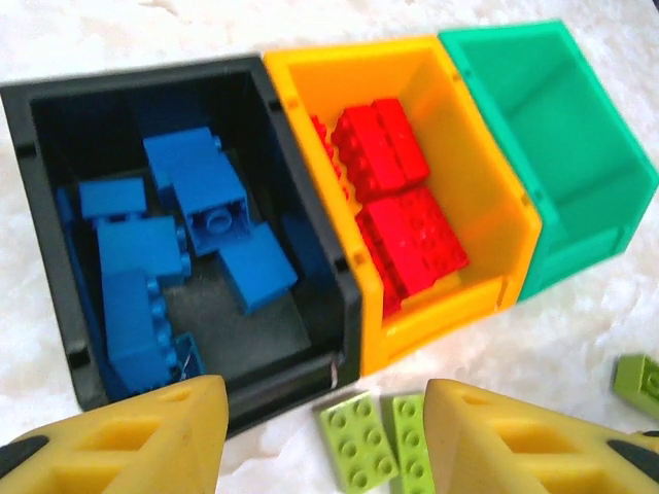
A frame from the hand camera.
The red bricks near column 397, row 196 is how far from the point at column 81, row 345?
~0.204 m

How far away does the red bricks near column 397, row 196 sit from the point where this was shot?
~0.278 m

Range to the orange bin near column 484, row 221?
~0.257 m

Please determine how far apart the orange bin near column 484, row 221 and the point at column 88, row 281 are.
~0.223 m

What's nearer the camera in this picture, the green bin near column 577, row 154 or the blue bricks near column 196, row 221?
The blue bricks

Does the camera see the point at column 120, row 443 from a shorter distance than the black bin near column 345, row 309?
Yes

